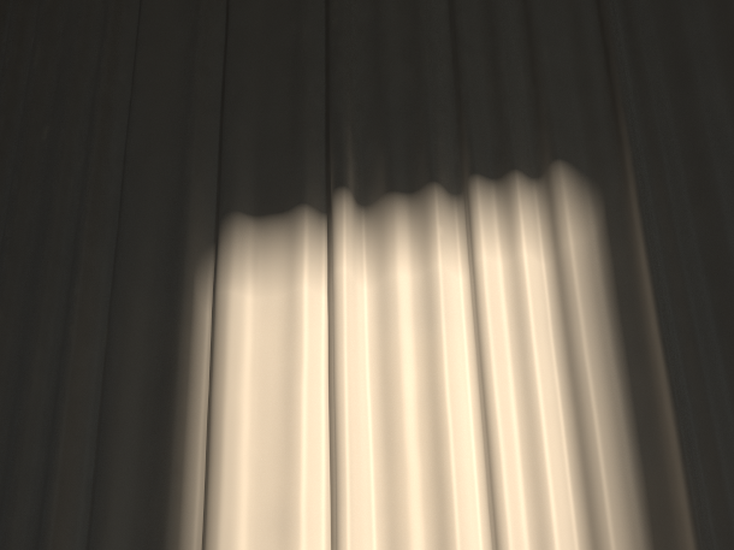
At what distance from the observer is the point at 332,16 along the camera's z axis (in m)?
5.76

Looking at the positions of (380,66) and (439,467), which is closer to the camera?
(439,467)

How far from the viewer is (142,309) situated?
513 centimetres

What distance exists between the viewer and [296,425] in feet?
15.1

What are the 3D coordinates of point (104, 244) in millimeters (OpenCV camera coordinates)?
(-1349, -150, 5467)

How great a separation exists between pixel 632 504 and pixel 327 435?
1.33 metres

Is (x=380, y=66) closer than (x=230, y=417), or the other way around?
(x=230, y=417)

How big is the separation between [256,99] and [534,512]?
2.69 m

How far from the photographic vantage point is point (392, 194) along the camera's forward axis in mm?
5122

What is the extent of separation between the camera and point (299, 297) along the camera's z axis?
194 inches

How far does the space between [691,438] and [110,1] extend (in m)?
4.11

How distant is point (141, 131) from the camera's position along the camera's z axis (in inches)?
224

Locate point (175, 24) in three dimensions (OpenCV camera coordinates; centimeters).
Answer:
(-108, -139, 612)

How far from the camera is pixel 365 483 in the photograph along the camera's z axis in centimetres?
441

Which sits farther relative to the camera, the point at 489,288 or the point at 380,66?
the point at 380,66

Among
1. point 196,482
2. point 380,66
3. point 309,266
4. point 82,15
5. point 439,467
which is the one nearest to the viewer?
point 439,467

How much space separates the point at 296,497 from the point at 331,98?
210 cm

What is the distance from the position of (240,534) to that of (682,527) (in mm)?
1802

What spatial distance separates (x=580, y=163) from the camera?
499cm

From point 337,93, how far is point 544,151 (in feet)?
3.62

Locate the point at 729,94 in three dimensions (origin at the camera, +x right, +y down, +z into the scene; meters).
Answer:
(1.65, -0.81, 4.97)

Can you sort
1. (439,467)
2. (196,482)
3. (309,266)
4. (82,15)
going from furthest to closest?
(82,15), (309,266), (196,482), (439,467)

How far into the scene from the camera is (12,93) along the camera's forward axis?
242 inches
